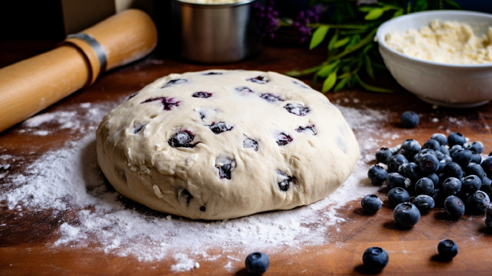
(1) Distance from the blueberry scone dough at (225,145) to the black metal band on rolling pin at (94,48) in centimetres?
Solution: 19.2 cm
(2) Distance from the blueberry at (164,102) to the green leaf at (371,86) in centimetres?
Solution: 19.1 cm
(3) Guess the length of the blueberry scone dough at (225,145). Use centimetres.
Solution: 16.2 cm
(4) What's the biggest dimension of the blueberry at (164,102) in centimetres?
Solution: 2.5 cm
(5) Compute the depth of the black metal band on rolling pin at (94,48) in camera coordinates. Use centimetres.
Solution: 55.7 cm
